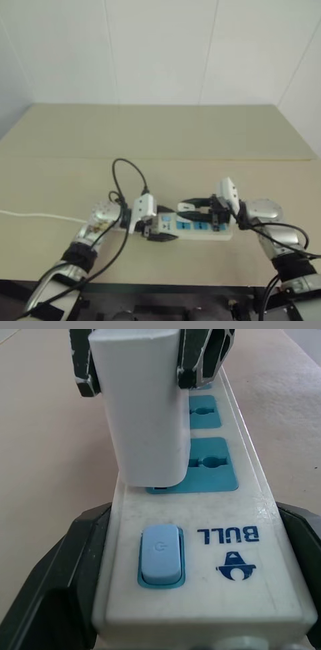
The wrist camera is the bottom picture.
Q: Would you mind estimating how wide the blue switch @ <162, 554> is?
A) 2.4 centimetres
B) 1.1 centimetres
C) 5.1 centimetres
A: B)
